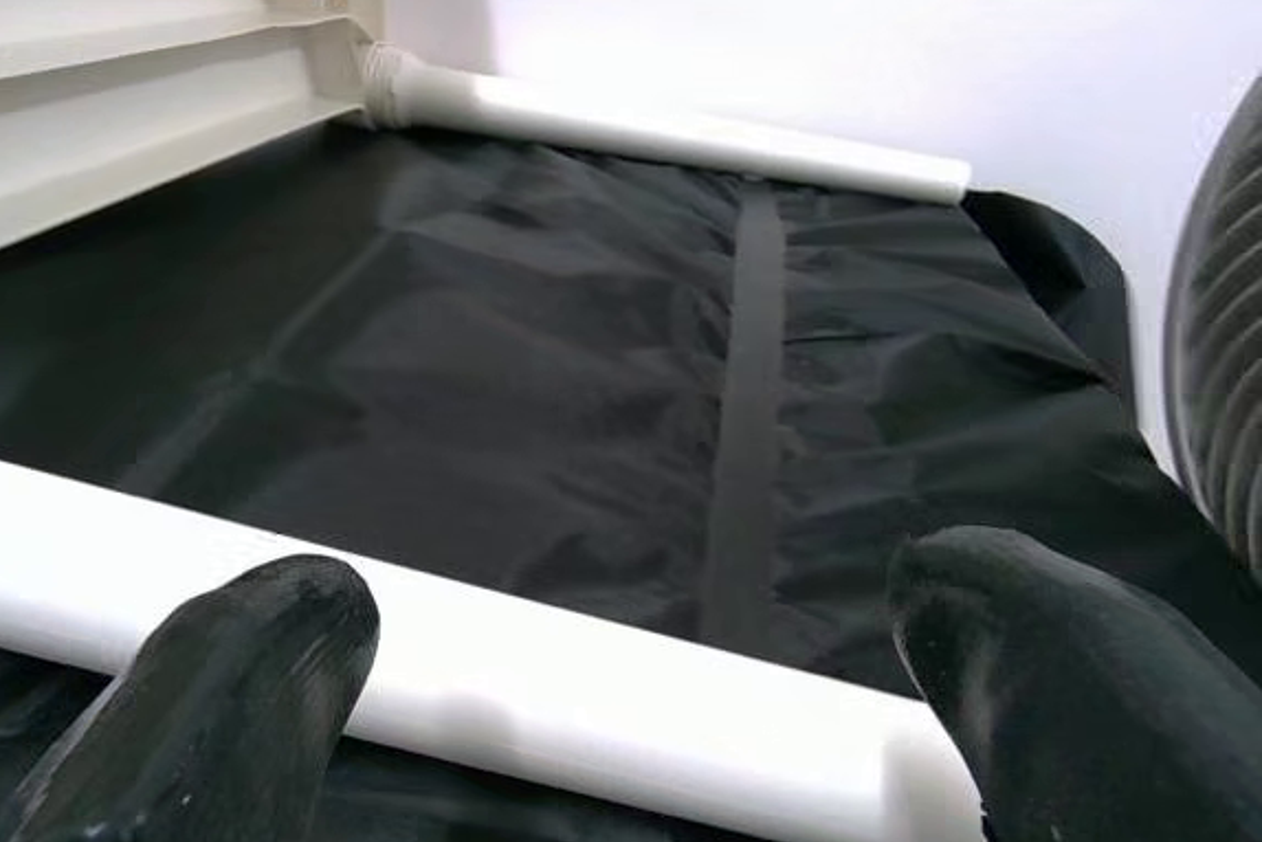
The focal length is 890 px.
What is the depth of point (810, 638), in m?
0.192
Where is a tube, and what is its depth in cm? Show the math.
Pixel: (410, 91)
Opposite edges: (363, 81), (960, 202)
Size in the image = sqrt((960 - 363)^2 + (202 - 81)^2) = 609 px
Physical size ≈ 31.7 cm
Distance = focal length * physical size / size in the image = 890 * 31.7 / 609 = 46.3 cm
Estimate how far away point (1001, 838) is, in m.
0.081
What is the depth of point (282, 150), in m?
0.420
